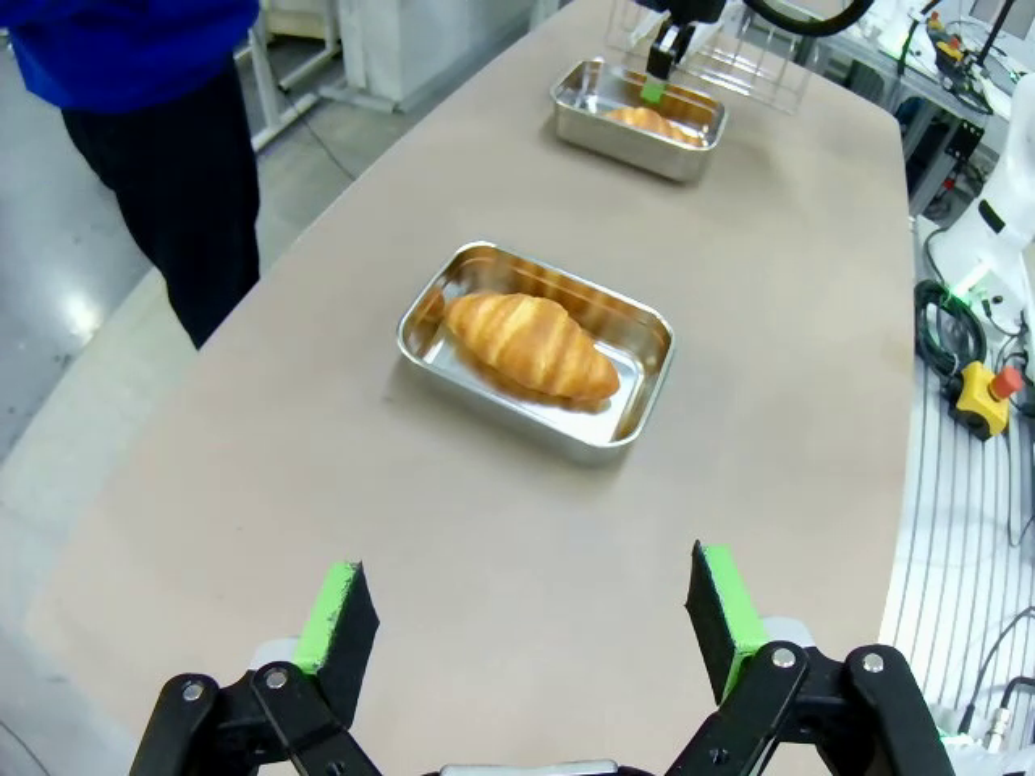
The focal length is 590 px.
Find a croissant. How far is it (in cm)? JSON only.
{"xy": [523, 335], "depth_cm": 42.8}
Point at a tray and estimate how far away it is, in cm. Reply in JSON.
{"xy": [631, 332], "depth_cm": 45.2}
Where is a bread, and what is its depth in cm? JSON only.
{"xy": [649, 120], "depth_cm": 58.4}
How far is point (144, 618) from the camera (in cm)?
33.3
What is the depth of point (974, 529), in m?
0.575
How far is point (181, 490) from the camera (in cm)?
38.3
